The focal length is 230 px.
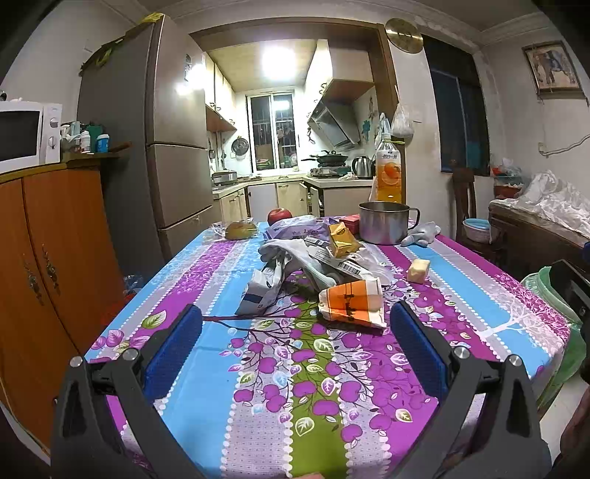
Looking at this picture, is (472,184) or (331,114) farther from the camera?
(331,114)

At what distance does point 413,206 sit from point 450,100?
1.108 m

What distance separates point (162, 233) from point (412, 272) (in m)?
0.887

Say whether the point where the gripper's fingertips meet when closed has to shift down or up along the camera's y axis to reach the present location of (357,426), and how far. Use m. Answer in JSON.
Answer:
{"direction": "down", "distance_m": 0.126}

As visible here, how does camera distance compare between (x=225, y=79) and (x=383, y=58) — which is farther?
(x=225, y=79)

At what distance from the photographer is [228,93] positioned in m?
2.562

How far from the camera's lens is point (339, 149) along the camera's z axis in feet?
8.981

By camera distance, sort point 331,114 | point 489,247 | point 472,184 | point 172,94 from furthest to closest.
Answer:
1. point 331,114
2. point 472,184
3. point 489,247
4. point 172,94

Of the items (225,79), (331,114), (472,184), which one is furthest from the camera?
(225,79)

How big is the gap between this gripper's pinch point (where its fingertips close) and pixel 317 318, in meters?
0.189

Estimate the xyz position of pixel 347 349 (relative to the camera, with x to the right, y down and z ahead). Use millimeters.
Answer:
(59, 124, 241)

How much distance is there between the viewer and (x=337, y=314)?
0.931 ft

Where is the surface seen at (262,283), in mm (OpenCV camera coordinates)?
(-47, 54, 298)

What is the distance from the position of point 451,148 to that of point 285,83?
8.821 feet

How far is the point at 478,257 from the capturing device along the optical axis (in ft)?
1.372

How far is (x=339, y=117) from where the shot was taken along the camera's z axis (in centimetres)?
214.9

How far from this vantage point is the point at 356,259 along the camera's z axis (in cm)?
33.2

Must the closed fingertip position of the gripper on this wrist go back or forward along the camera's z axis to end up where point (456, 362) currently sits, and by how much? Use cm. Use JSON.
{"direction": "back", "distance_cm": 7.4}

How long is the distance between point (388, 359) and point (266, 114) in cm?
387.4

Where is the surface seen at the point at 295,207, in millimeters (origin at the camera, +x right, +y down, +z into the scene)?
(-20, -512, 3227)

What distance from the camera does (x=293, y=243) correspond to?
36.6cm

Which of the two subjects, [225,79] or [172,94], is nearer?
[172,94]

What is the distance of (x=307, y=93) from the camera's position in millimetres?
2814

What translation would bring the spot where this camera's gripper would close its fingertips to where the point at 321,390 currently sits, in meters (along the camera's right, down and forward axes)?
(0.024, 0.111, 0.059)

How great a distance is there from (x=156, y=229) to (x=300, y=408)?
89.1 cm

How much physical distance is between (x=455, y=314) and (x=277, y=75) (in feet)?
11.308

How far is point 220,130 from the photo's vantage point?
10.043 ft
